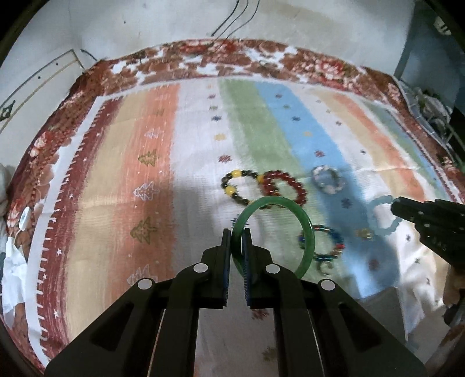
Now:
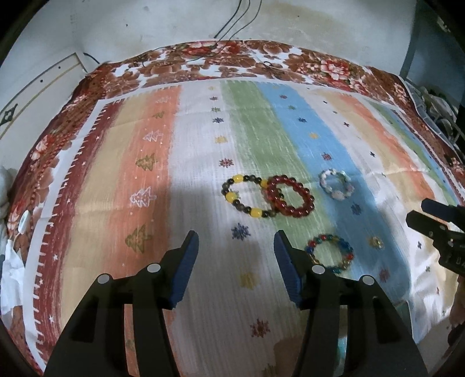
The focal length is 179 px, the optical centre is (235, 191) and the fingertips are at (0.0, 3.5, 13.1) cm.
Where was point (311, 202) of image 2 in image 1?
[304, 196]
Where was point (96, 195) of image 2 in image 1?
[99, 190]
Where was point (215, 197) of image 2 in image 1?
[215, 190]
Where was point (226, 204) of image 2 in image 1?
[225, 197]
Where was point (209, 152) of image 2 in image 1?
[209, 148]
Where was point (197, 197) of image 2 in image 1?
[198, 191]
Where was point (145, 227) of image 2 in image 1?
[150, 219]
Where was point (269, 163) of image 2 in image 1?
[265, 159]
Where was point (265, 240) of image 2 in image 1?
[262, 230]
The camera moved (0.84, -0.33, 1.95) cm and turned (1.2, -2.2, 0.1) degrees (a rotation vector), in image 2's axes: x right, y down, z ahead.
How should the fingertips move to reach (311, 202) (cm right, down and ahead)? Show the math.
Same point in image 1: (304, 196)
Lens distortion: small
With the camera's turn undone = (304, 196) rotated by (-1.2, 2.2, -0.1) degrees = (312, 200)
Shift in y = 200 - 202 = -2 px, too small to triangulate
Depth ≈ 24.1 cm
Right of the camera ≈ 10.9 cm
Down from the camera ≈ 1.6 cm
From the fingertips = (right, down, depth) - fingertips = (10.9, 1.6, 24.1) - (0.0, 3.5, 13.1) = (10.9, -1.9, 11.0) cm
Between the fingers? no
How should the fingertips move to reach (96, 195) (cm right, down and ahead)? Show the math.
Same point in image 1: (99, 190)
Lens distortion: too large to triangulate
Depth ≈ 23.0 cm
Right of the camera ≈ -23.1 cm
Down from the camera ≈ 0.7 cm
From the fingertips = (right, down, depth) - fingertips = (-23.1, 0.7, 23.0) - (0.0, 3.5, 13.1) = (-23.1, -2.8, 9.9) cm
Between the fingers? no
